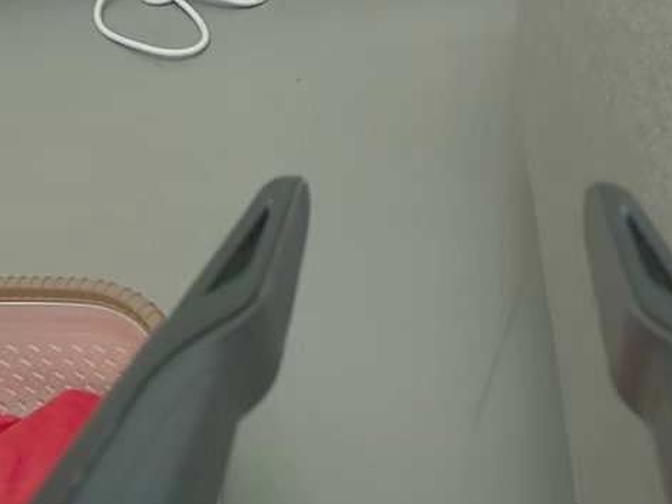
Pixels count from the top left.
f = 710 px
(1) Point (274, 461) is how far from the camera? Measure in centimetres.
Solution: approximately 47.3 cm
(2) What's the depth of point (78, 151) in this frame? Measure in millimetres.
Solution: approximately 651 mm
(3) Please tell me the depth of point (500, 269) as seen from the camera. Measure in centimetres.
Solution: approximately 51.5 cm
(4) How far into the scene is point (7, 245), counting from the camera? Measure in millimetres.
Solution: approximately 604 mm
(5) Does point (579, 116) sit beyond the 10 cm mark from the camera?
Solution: yes
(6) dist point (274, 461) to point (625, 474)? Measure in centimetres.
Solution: approximately 29.3 cm
